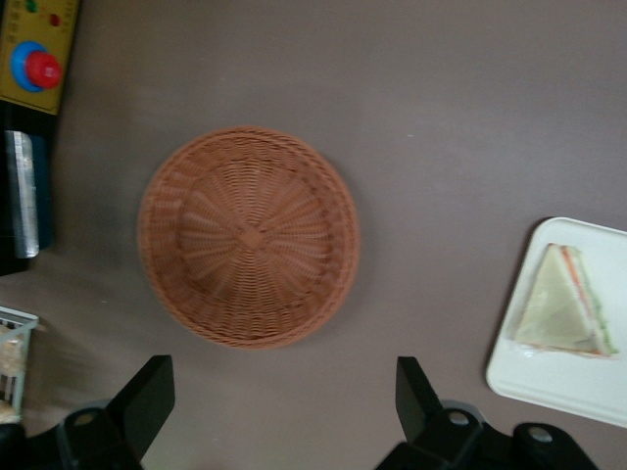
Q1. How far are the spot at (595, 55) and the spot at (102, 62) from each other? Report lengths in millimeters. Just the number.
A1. 653

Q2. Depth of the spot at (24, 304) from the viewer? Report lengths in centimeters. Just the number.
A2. 59.1

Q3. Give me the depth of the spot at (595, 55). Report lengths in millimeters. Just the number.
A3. 478

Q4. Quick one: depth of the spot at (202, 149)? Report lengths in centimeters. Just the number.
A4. 49.0

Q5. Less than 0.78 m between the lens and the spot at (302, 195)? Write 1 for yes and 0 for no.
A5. 1

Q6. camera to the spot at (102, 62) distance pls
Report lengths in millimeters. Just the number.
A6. 528

